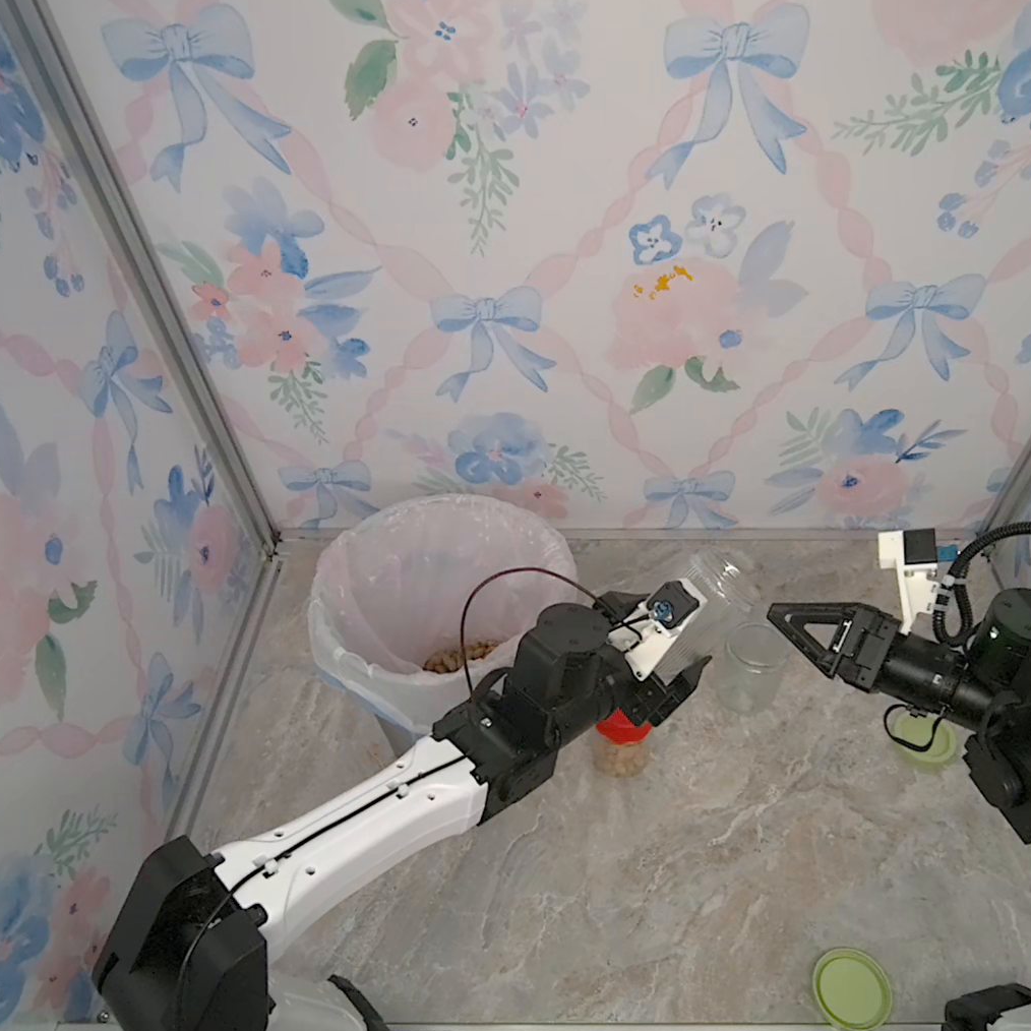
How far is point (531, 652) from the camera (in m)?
0.568
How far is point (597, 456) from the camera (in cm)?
115.7
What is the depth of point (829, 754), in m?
0.990
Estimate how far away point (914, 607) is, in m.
0.645
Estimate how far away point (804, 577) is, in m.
1.189
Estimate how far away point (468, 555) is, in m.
0.937
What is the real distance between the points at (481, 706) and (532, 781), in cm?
7.5
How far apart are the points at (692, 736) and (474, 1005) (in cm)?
41.5
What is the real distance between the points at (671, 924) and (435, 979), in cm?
26.5
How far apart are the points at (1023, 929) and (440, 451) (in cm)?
97.6
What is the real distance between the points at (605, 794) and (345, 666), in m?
0.382
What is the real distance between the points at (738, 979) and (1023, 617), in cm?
49.8
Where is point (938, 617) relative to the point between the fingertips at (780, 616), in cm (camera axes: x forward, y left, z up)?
-5.4, -12.0, -0.1
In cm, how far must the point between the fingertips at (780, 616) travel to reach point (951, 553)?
15.1
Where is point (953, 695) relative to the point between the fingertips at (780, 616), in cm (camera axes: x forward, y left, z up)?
-8.9, -11.5, -6.3
